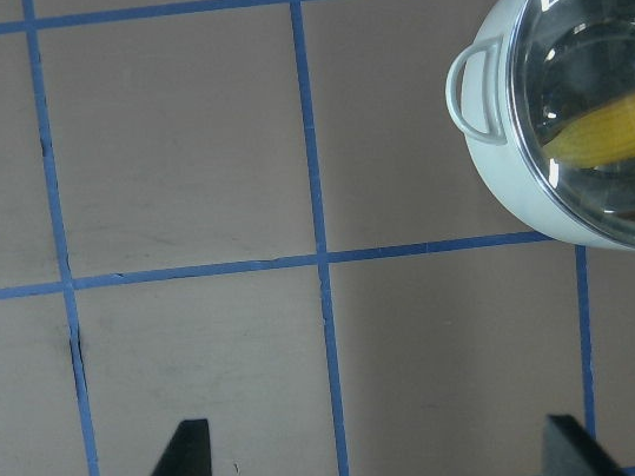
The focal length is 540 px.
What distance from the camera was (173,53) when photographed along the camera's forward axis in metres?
0.49

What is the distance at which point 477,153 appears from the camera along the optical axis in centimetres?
44.6

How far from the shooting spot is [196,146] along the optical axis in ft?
1.64

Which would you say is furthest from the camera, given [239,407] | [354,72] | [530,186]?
[239,407]

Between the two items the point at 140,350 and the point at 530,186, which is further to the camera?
the point at 140,350

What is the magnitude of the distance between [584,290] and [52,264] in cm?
49.7

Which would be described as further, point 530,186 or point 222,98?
point 222,98

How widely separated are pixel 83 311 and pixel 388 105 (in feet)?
1.12

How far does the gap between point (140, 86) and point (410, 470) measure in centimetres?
44.0

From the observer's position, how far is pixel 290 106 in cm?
49.4

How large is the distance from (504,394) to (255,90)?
367 mm

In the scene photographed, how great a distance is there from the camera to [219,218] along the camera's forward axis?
0.51 meters

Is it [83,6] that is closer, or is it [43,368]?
[83,6]

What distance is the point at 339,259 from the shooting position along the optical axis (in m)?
0.51

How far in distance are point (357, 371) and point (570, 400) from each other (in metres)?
0.20

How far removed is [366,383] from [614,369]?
0.23 meters

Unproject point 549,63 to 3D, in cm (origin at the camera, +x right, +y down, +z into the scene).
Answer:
(18.9, -14.3, 43.7)

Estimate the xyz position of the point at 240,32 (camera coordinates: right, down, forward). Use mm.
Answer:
(-69, -185, 489)

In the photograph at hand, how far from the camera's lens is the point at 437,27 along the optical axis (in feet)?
1.59

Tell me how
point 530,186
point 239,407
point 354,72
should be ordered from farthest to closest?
point 239,407 → point 354,72 → point 530,186

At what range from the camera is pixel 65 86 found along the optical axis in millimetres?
498

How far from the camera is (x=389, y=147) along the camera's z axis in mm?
496

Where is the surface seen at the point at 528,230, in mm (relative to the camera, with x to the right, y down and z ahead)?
(195, -7, 500)
